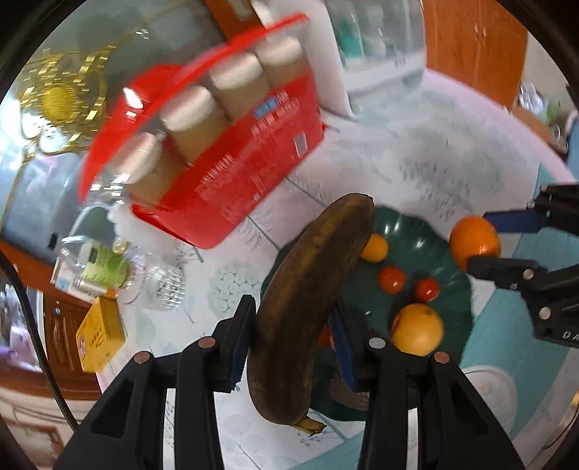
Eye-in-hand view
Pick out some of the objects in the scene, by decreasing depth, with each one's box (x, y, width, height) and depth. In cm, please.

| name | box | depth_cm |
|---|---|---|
| clear bottle green label | [81, 243, 47, 45] | 29.7 |
| clear glass cup | [118, 247, 67, 64] | 27.4 |
| dark green plate | [261, 206, 212, 214] | 22.8 |
| yellow orange round fruit | [360, 233, 29, 30] | 22.6 |
| red cherry tomato | [377, 266, 28, 29] | 21.0 |
| red cherry tomato | [415, 277, 25, 26] | 19.6 |
| bottle with white cap | [209, 52, 61, 69] | 17.8 |
| bottle with white cap | [160, 85, 71, 79] | 17.0 |
| bottle with white cap | [111, 132, 76, 74] | 16.6 |
| yellow orange round fruit | [391, 303, 53, 53] | 16.5 |

